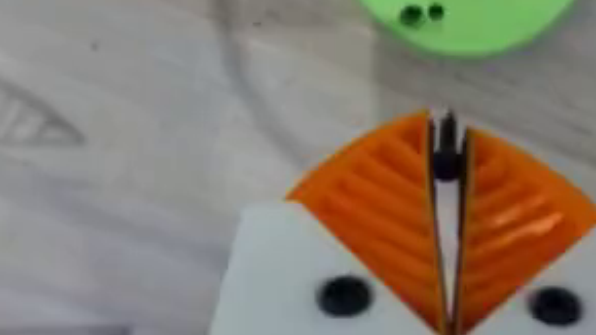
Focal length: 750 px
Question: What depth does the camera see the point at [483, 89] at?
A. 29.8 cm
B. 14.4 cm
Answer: A

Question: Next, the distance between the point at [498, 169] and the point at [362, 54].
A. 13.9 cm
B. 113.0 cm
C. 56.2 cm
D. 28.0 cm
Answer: A

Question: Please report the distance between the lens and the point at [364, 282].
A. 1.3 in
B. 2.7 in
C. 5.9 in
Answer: C

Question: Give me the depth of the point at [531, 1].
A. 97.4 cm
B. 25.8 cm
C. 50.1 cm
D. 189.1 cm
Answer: B

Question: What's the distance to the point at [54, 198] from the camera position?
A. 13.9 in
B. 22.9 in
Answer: A

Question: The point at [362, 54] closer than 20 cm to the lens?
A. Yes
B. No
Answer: B

